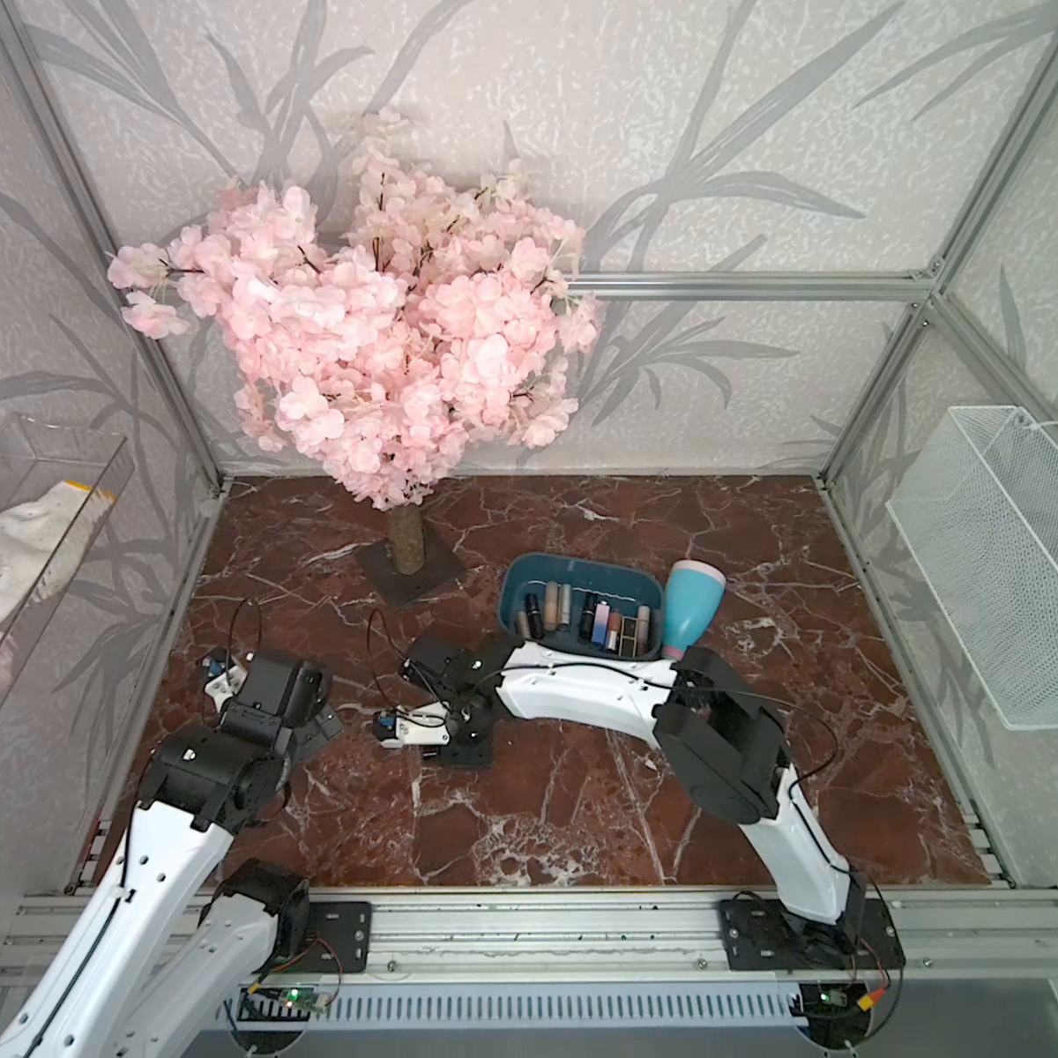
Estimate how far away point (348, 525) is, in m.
1.154
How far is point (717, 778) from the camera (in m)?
0.510
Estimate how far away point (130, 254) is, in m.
0.621
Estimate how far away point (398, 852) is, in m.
0.814
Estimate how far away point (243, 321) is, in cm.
60.4
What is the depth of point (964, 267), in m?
0.921
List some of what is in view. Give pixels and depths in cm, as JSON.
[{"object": "aluminium front rail", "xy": [426, 939], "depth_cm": 76.2}, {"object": "pink cherry blossom tree", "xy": [444, 318], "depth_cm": 67.5}, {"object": "white work glove", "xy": [23, 554], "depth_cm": 68.6}]
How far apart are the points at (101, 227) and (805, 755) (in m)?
1.202
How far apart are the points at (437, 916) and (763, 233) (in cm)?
100.7
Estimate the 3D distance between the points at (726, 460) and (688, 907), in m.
0.793
